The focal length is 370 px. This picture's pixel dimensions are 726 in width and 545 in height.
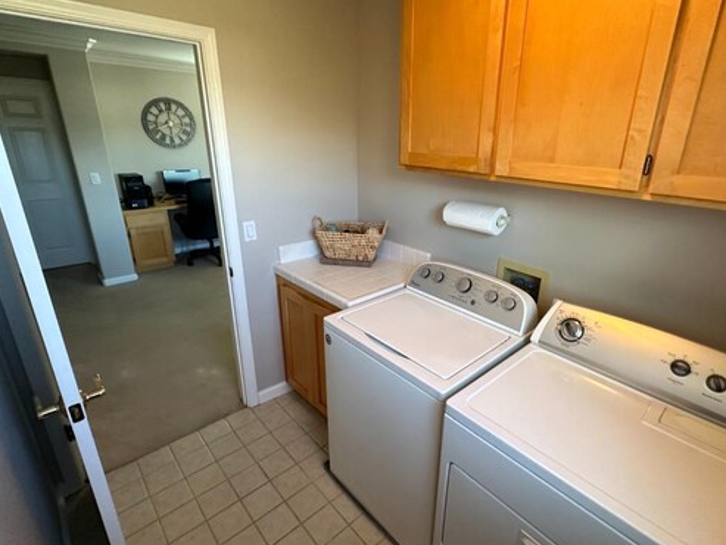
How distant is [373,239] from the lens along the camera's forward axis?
207 cm

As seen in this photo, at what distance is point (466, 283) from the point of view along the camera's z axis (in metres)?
1.58

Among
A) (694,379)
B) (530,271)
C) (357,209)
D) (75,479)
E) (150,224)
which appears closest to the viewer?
(694,379)

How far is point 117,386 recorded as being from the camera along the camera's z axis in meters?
2.64

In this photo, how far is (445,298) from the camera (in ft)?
5.40

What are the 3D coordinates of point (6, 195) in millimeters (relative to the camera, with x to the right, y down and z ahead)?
(-723, -160, 845)

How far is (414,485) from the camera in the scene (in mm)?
1301

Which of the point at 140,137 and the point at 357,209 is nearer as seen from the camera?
the point at 357,209

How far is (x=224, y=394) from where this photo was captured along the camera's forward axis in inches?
98.8

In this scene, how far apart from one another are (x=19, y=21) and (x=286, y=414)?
11.2 feet

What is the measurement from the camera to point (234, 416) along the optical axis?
7.58ft

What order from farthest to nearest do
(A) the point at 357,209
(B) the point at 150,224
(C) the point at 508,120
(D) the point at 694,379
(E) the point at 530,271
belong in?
(B) the point at 150,224
(A) the point at 357,209
(E) the point at 530,271
(C) the point at 508,120
(D) the point at 694,379

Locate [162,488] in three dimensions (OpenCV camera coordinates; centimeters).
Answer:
(-92, 101, 188)

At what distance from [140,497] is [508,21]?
2.45 metres

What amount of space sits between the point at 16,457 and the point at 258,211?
4.28 ft

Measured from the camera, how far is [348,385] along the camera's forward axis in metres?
1.50

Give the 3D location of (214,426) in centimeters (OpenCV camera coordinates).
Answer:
(-83, 88, 225)

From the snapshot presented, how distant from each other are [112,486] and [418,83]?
230 cm

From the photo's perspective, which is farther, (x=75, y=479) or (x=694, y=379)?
(x=75, y=479)

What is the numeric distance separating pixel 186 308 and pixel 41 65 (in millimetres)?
3082

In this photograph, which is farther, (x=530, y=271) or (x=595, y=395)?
(x=530, y=271)

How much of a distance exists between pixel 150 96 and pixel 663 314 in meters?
5.75

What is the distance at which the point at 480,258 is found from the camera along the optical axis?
173 centimetres
